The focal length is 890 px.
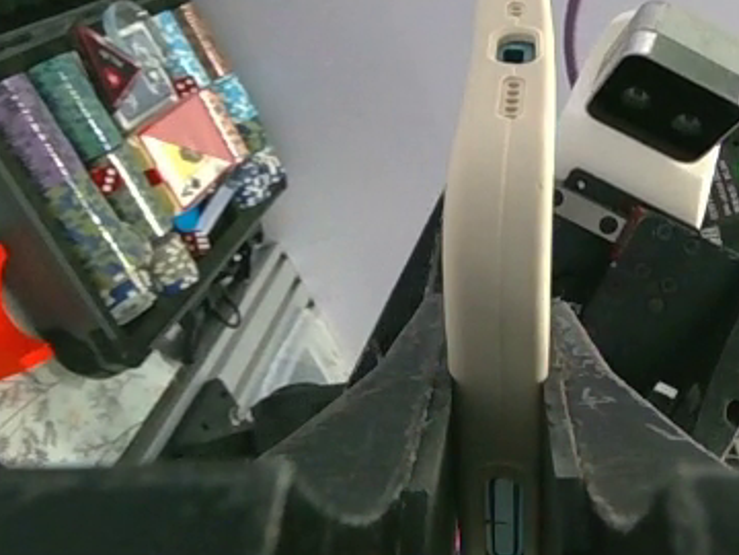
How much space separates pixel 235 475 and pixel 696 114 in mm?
251

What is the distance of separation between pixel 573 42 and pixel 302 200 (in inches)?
12.52

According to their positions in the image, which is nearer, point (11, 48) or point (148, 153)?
point (11, 48)

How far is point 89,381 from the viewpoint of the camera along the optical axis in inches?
25.15

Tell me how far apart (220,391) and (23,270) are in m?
0.214

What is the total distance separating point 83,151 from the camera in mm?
600

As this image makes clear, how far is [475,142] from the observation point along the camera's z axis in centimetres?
10.1

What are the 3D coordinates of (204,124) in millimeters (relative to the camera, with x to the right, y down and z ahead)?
(-127, -121, 715)

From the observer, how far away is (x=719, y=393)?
261mm

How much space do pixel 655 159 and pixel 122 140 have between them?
1.441 feet

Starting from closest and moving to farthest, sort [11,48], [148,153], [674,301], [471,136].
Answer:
[471,136] < [674,301] < [11,48] < [148,153]

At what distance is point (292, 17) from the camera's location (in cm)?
82.0

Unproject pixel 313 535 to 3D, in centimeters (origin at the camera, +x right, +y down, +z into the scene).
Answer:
(-0.2, 1.2, 4.3)

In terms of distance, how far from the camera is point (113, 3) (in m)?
0.686

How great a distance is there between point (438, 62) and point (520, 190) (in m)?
0.740

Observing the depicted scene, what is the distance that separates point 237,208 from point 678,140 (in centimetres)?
53.7

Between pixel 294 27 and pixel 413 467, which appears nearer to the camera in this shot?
pixel 413 467

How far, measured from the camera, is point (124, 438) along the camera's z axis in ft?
2.138

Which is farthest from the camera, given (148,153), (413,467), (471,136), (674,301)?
(148,153)

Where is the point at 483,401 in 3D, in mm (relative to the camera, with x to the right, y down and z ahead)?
(14, 14, 104)

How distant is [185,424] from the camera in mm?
699

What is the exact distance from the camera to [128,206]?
2.025ft

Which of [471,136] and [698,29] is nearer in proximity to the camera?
[471,136]
